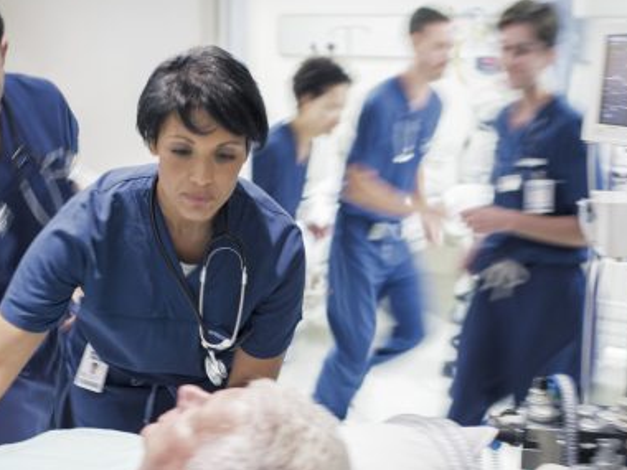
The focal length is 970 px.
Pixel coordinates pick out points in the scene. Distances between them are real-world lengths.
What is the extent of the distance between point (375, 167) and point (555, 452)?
1.33 m

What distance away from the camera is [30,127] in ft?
6.05

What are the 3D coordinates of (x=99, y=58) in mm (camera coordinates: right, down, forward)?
(-439, -362, 2029)

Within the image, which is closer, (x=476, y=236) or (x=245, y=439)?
(x=245, y=439)

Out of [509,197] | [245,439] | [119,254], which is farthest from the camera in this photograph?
[509,197]

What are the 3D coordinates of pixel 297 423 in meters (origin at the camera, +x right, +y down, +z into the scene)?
(-0.02, 0.25, 1.26)

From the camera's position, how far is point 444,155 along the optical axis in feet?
9.56

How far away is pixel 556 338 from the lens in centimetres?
249

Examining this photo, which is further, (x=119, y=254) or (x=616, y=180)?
(x=616, y=180)

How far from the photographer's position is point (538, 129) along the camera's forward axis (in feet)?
8.07

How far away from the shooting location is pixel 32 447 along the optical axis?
145 cm

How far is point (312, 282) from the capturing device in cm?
303

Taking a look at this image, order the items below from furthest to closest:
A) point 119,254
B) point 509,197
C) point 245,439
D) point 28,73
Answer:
point 509,197 → point 28,73 → point 119,254 → point 245,439

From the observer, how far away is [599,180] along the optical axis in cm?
249

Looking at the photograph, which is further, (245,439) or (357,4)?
(357,4)

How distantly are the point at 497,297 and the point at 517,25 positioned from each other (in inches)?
27.4

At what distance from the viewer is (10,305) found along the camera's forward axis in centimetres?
153

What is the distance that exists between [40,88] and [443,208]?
1.33 m

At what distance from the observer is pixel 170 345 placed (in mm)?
1634

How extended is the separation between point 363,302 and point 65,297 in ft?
4.71

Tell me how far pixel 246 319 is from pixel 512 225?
3.39 feet

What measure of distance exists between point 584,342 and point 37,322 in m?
1.45

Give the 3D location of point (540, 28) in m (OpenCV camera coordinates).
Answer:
(0.57, -0.51, 2.45)
